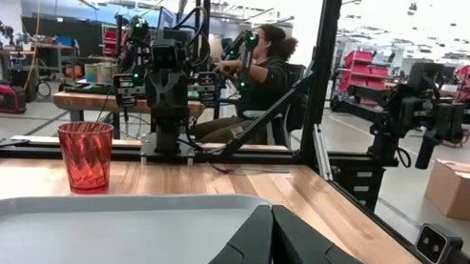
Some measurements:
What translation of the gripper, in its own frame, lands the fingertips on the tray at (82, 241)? left: 9.1 inches, down: 7.1 inches, forward: 10.1 inches
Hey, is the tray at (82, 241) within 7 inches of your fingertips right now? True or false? false
